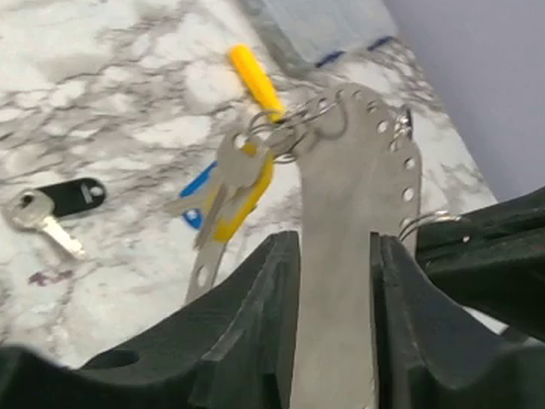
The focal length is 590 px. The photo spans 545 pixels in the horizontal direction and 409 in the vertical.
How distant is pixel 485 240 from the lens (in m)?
0.17

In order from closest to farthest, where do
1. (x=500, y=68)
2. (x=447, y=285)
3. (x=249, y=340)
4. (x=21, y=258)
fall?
(x=249, y=340)
(x=447, y=285)
(x=21, y=258)
(x=500, y=68)

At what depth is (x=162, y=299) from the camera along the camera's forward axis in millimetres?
404

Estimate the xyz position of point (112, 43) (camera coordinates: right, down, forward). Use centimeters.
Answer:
(-12.3, -12.7, 47.8)

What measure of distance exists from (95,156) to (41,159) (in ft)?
0.12

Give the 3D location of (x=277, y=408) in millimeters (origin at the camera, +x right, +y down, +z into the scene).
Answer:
(1, 40, 120)

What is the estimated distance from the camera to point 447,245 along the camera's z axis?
17.7cm

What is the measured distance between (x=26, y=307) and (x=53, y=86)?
157mm

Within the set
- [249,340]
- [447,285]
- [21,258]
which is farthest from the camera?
[21,258]

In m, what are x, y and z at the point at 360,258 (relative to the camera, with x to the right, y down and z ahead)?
(0.028, 0.017, 0.187)

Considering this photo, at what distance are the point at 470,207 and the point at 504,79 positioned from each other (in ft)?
0.63

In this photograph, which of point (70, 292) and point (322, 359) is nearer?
point (322, 359)

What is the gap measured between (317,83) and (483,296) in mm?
467

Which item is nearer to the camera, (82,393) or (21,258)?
(82,393)

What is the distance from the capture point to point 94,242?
0.39 metres

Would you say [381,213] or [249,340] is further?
[381,213]

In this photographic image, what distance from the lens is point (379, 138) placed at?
183mm

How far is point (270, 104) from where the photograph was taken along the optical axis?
541 mm

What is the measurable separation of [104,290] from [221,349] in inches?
12.49

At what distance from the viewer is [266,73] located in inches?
22.83

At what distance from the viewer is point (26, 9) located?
1.450 ft

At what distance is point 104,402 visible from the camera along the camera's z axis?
0.05 meters

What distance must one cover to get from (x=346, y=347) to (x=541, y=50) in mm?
667
